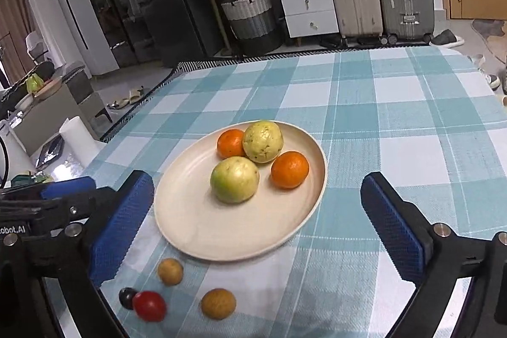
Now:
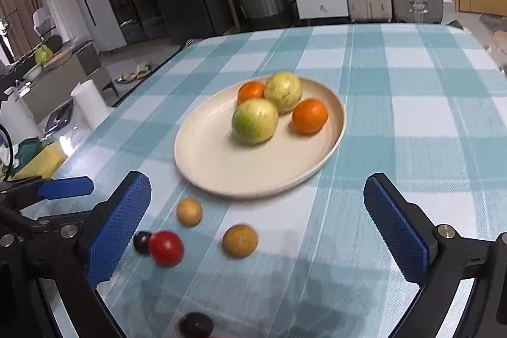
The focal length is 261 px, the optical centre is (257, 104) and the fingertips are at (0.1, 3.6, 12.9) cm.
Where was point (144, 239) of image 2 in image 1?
[129, 297]
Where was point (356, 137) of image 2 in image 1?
[340, 190]
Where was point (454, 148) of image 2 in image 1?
[445, 197]
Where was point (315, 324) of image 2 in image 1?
out of view
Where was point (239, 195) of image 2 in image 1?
[218, 258]
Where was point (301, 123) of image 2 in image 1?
[281, 179]
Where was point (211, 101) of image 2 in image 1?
[191, 151]
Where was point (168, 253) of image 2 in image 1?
[152, 311]
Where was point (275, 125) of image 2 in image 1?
[255, 181]
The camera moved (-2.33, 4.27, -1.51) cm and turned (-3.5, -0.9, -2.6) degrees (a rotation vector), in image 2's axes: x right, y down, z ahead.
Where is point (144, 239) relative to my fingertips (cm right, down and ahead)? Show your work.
Same point in image 1: (129, 297)
Lens distortion: too large to triangulate
Depth by eye ~ 20.9 cm
Right of the camera ~ -10.9 cm
Down from the camera ~ 13.1 cm
Offset = (right, down, depth) - fingertips = (-10.9, 13.1, 20.9) - (0.1, 3.6, 12.9) = (-11.0, 9.5, 8.0) cm
Between the fingers? no
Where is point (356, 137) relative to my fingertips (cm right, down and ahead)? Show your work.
Same point in image 1: (340, 190)
Lens distortion: too large to triangulate
Depth by eye ~ 27.8 cm
Right of the camera ~ 11.2 cm
Down from the camera ~ 3.8 cm
Offset = (right, down, depth) - fingertips = (11.2, 3.8, 27.8) - (0.1, 3.6, 12.9) = (11.1, 0.2, 14.9) cm
Between the fingers? no
